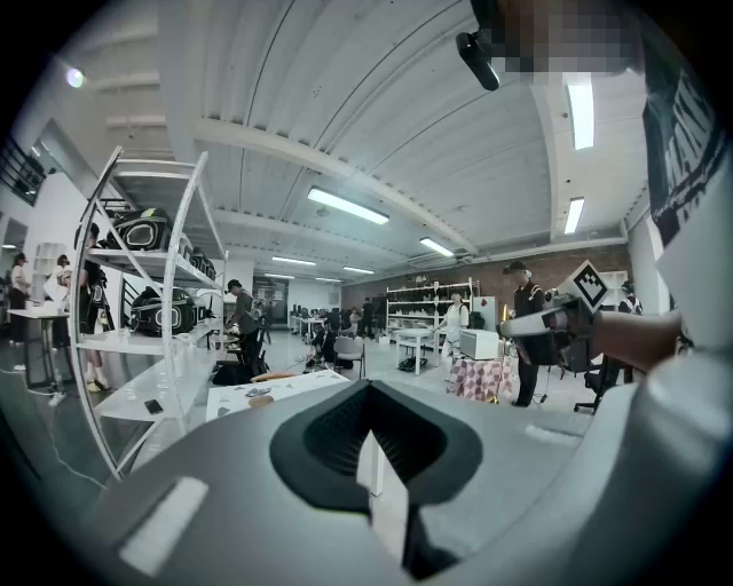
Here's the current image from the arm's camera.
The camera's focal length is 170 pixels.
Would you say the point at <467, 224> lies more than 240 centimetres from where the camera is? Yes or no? yes
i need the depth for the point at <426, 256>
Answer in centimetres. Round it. Approximately 470 centimetres.
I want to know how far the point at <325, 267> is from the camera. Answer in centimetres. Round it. I'd say 523 centimetres.
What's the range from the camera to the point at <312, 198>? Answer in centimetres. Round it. 187 centimetres or so.
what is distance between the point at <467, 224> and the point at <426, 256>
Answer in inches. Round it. Estimated: 68 inches.
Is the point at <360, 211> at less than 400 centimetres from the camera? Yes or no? yes
